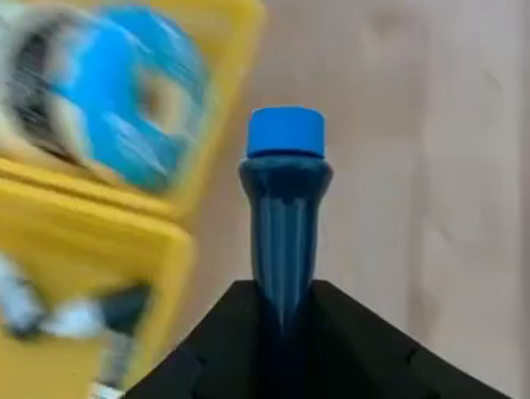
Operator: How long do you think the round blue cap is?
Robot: That's around 15 mm.
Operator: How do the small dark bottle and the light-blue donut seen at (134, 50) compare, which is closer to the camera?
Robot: The small dark bottle is in front.
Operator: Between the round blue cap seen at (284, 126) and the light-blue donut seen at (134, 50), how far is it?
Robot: About 127 mm, straight-line.
